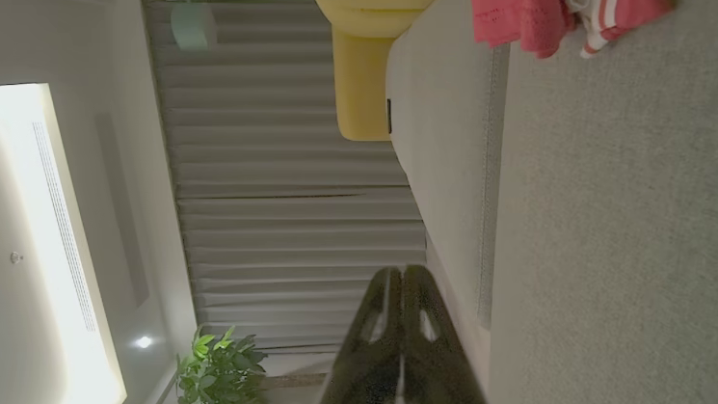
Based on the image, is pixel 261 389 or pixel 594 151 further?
pixel 261 389

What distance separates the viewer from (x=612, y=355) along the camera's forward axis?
20.1 centimetres

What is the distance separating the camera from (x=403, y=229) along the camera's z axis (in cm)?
409.8

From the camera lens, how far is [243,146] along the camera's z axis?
395.6 cm

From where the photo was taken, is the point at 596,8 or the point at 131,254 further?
the point at 131,254

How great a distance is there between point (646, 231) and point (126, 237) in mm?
4174

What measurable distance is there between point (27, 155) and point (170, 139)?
3.646 ft

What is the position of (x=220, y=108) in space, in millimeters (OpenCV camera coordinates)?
(-1079, -725, 3890)

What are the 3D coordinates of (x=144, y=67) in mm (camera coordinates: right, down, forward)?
(-1604, -1005, 3778)

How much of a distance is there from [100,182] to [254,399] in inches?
76.74

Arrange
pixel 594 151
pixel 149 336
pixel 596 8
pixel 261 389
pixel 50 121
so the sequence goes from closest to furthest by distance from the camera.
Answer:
pixel 596 8, pixel 594 151, pixel 50 121, pixel 261 389, pixel 149 336

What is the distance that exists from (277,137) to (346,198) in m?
0.74

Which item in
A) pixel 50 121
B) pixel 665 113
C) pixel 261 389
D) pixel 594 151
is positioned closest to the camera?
pixel 665 113

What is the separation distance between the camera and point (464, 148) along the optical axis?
0.68 metres

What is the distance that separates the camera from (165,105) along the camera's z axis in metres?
3.91

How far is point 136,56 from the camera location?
12.340 ft

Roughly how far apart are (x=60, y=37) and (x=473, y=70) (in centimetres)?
336.2

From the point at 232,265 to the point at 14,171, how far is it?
1758 mm

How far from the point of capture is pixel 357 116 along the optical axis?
2989 millimetres

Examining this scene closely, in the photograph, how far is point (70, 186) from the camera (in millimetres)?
3191

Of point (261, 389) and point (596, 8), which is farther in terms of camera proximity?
point (261, 389)

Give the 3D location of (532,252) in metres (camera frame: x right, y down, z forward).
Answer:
(0.114, 0.033, 0.302)

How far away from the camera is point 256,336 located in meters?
4.38
